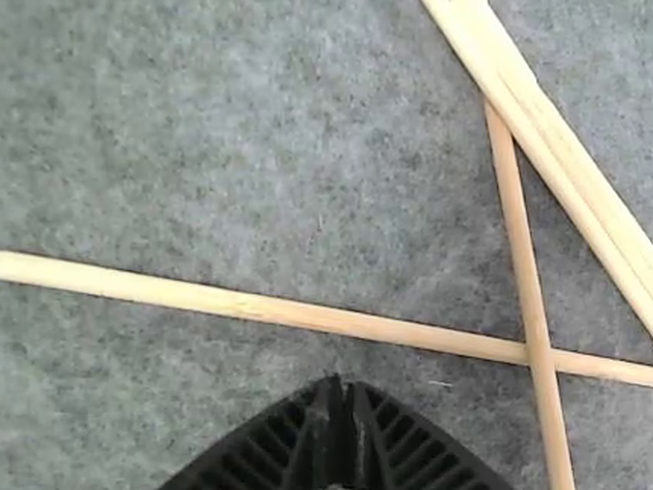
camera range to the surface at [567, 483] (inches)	6
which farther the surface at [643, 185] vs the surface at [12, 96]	surface at [643, 185]
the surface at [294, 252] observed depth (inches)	6
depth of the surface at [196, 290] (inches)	6
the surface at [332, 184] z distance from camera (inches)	7
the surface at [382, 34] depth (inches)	7
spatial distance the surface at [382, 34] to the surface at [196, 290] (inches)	3
